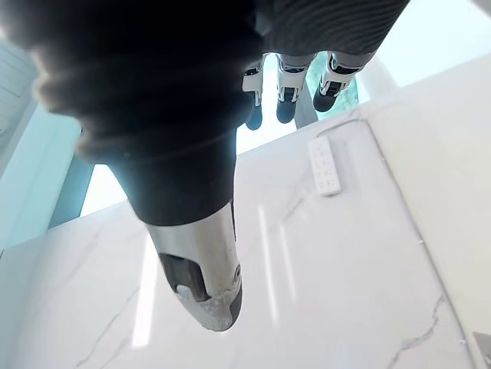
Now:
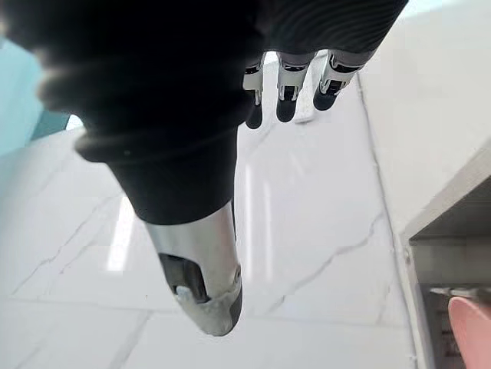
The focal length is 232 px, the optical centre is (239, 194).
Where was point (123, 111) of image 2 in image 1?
on the gripper
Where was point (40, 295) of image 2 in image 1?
out of view
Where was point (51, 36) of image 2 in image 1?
on the gripper
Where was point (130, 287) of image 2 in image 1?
out of view
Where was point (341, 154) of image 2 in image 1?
[380, 230]
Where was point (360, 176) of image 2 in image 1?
[408, 254]
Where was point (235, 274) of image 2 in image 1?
on the gripper
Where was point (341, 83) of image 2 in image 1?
on the gripper
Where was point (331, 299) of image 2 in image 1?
out of view
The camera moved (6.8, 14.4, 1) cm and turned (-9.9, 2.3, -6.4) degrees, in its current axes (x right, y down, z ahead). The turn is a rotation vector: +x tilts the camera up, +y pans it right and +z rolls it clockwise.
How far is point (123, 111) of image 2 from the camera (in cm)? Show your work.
Match in image 1: it moves with the camera, so can't triangulate
Estimated depth ≈ 5.2 cm
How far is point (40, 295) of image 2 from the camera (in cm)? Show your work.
Match in image 1: out of view, so can't triangulate
Estimated depth ≈ 94.8 cm
